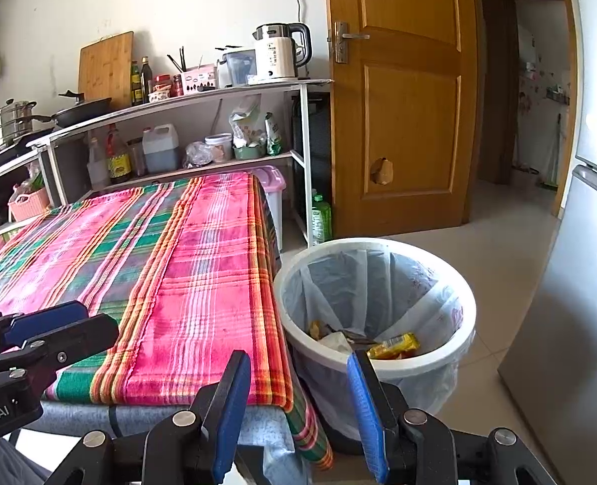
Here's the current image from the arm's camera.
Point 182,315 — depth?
It's roughly 256 millimeters from the lens.
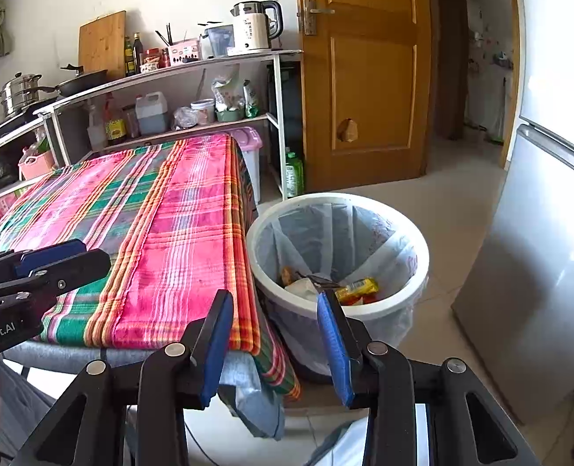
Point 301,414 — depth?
It's roughly 545 millimeters from the lens.
